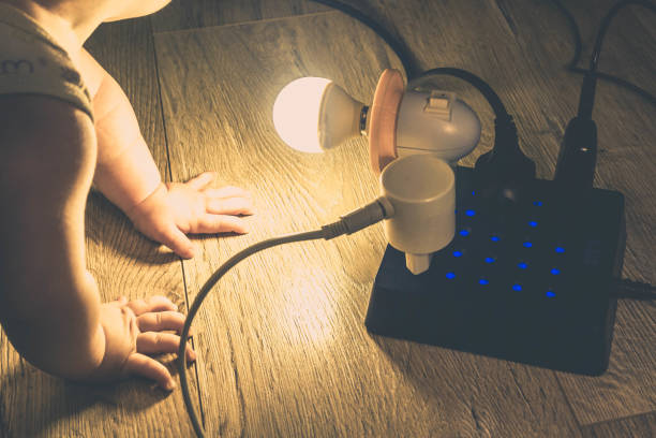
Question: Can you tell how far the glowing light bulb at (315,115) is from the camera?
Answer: Looking through the camera, the glowing light bulb at (315,115) is about 24.2 inches away.

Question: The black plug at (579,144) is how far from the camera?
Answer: From where the picture was taken, the black plug at (579,144) is about 23.3 inches away.

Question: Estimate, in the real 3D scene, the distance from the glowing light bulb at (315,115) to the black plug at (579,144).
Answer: The segment joining the glowing light bulb at (315,115) and the black plug at (579,144) has a length of 6.5 inches.

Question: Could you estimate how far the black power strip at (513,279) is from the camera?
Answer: The distance between the lens and the black power strip at (513,279) is 24.1 inches.

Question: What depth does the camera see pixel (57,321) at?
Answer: The distance between the lens and pixel (57,321) is 22.9 inches.

